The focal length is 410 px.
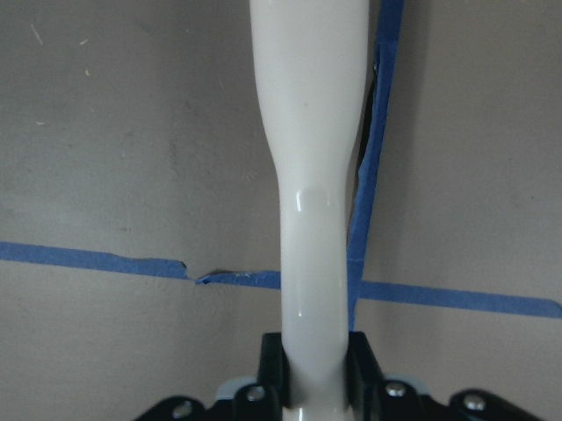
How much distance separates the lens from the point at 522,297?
205 mm

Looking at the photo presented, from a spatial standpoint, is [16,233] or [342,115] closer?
[342,115]

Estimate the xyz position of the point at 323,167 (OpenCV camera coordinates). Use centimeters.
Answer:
(1.4, -1.5, 13.6)

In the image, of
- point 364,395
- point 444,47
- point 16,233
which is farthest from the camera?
point 16,233

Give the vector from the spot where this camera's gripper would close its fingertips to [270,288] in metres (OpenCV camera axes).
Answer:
(-0.018, -0.018, 0.048)

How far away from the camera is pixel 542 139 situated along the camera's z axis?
186mm

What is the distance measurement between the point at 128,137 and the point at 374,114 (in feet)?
0.378

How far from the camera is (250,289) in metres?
0.209

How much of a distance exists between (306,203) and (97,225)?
12.1 centimetres

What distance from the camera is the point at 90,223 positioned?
20.4cm

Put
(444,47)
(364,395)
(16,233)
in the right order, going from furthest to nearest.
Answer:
(16,233) → (444,47) → (364,395)

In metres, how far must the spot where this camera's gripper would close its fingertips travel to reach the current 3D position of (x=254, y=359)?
0.068

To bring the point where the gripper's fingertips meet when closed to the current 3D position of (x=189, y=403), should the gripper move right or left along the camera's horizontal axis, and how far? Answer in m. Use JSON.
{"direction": "left", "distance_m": 0.037}

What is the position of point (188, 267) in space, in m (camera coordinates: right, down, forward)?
(-0.048, 0.028, 0.207)

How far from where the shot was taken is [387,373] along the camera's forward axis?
0.218 meters

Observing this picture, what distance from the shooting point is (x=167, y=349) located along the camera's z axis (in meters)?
0.219

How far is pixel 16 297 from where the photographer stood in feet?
0.705

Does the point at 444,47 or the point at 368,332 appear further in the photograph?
the point at 368,332

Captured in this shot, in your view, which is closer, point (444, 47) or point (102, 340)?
point (444, 47)

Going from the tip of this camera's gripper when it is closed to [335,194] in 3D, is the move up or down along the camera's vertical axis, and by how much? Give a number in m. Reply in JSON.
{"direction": "up", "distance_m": 0.064}

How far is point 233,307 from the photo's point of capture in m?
0.212

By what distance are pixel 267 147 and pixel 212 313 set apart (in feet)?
0.299

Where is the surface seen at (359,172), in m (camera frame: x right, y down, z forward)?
(0.036, -0.019, 0.192)

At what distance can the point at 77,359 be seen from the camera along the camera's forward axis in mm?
223

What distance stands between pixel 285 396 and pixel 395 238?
0.319 feet

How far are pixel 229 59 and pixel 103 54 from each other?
58 millimetres

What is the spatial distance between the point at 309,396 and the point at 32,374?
0.177 m
